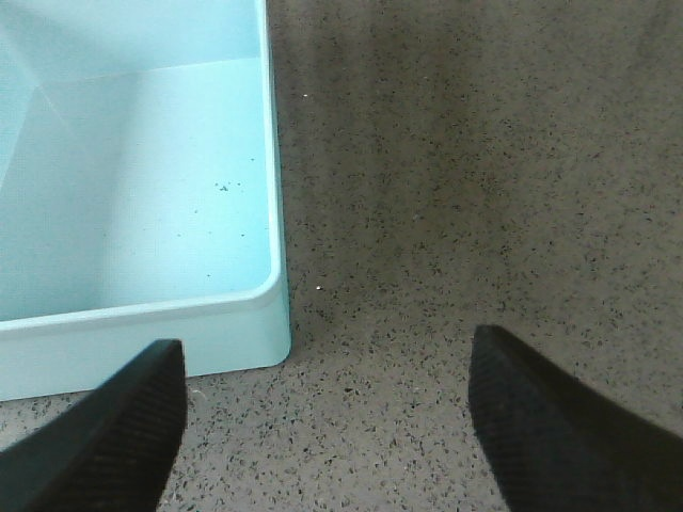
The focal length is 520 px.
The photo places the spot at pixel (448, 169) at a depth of 39.4 centimetres.
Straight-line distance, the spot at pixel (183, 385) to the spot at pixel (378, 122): 35.0 centimetres.
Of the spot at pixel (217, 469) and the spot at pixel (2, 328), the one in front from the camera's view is the spot at pixel (2, 328).
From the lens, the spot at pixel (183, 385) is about 10.6 centimetres away.
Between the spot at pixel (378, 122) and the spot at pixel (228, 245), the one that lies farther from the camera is the spot at pixel (378, 122).
